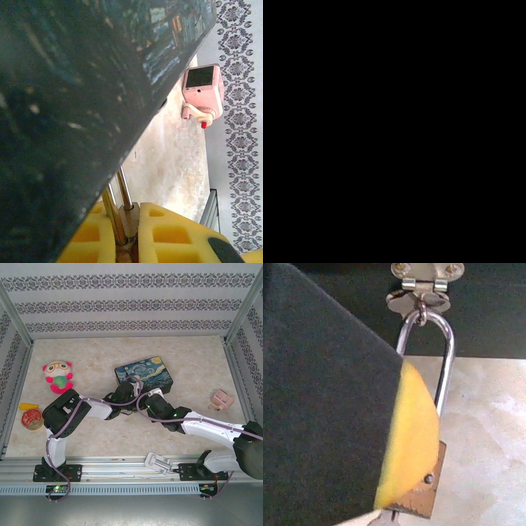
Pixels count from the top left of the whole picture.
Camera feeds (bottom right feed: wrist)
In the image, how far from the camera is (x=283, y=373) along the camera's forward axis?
0.217 feet

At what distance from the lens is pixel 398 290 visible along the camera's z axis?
12.9cm

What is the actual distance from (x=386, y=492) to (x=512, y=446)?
0.116 metres

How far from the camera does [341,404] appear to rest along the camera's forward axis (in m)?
0.074

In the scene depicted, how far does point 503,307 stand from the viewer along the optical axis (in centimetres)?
14.0

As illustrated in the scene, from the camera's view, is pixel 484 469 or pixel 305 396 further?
pixel 484 469

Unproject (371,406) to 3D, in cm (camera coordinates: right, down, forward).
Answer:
(-0.5, 0.3, 7.8)

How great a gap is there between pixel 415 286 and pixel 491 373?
0.086 meters

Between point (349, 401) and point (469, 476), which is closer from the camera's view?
point (349, 401)

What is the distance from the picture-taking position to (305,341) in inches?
2.70

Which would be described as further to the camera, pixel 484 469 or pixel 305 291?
pixel 484 469

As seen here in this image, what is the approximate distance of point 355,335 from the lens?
0.246ft

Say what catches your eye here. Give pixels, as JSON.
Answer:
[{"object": "small brass padlock", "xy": [423, 488]}]

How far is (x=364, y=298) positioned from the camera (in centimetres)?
13.4

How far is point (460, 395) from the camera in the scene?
18.5cm

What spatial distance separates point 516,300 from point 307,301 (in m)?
0.093

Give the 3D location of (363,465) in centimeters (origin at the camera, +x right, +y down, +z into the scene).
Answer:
(-0.7, 1.6, 7.8)

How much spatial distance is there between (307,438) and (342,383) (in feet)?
0.044
